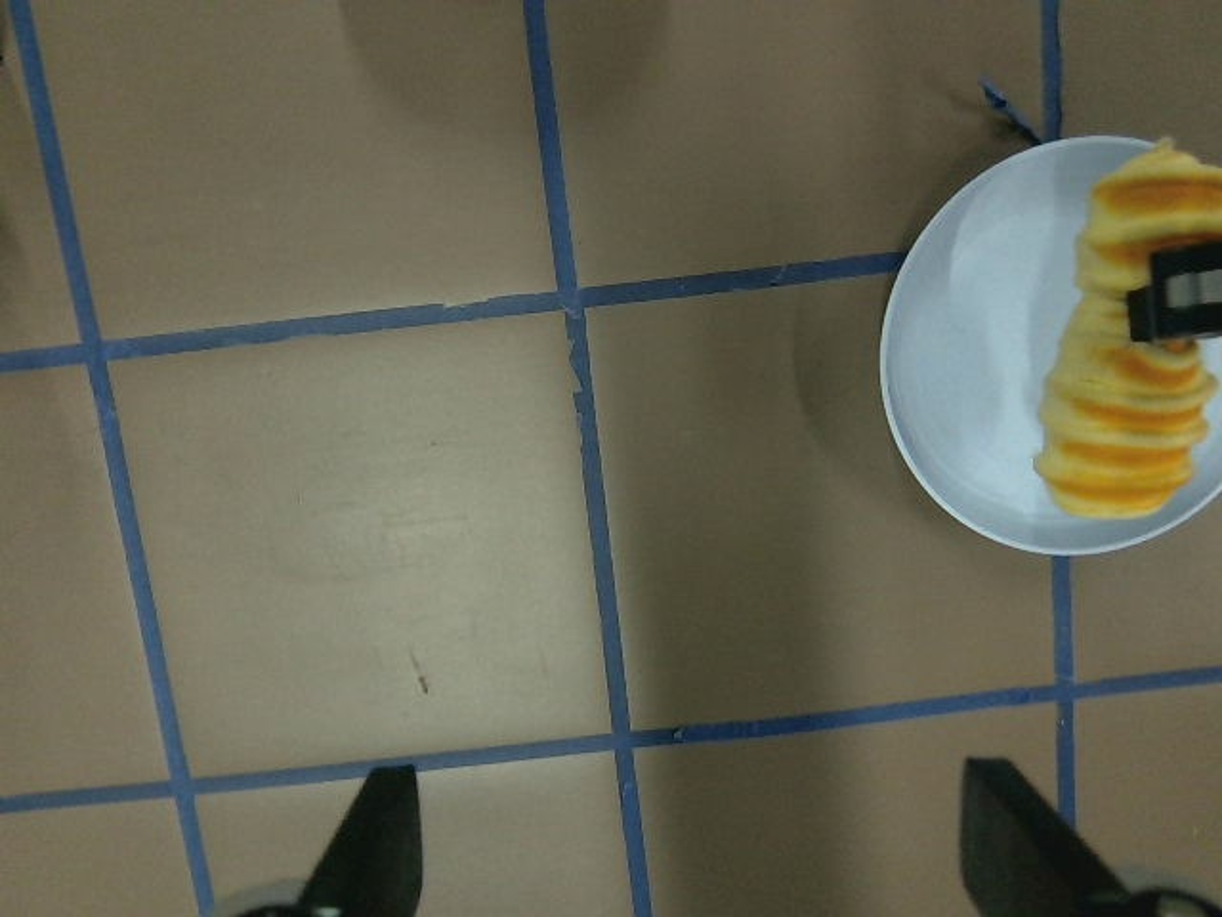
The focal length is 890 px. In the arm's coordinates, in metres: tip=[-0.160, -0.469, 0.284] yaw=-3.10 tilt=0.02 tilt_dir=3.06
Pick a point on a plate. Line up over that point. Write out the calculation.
Plate: at (974, 381)
Going straight down, the gripper lands at: (632, 506)
Error right in the picture ~ 0.175 m
Error up in the picture ~ 0.061 m
Picture right, in the arm's axes = (cos(yaw), sin(yaw)) = (cos(-3.10), sin(-3.10)) = (-0.999, -0.042)
Picture up, in the arm's axes = (-sin(yaw), cos(yaw)) = (0.042, -0.999)
Move = error right * picture right + error up * picture up = 0.175 * (-0.999, -0.042) + 0.061 * (0.042, -0.999) = (-0.172, -0.068) m
Goal = tip + move = (-0.160, -0.469) + (-0.172, -0.068) = (-0.332, -0.537) m
Length of the move = sqrt((-0.172)**2 + (-0.068)**2) = 0.185 m
Already lined up (within 0.02 m)? 0.185 >= 0.02, so no
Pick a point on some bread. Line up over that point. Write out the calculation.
Bread: at (1127, 362)
Going straight down, the gripper lands at: (632, 506)
Error right in the picture ~ 0.196 m
Error up in the picture ~ 0.071 m
Picture right, in the arm's axes = (cos(yaw), sin(yaw)) = (cos(-3.10), sin(-3.10)) = (-0.999, -0.042)
Picture up, in the arm's axes = (-sin(yaw), cos(yaw)) = (0.042, -0.999)
Move = error right * picture right + error up * picture up = 0.196 * (-0.999, -0.042) + 0.071 * (0.042, -0.999) = (-0.193, -0.079) m
Goal = tip + move = (-0.160, -0.469) + (-0.193, -0.079) = (-0.353, -0.548) m
Length of the move = sqrt((-0.193)**2 + (-0.079)**2) = 0.209 m
Already lined up (within 0.02 m)? 0.209 >= 0.02, so no
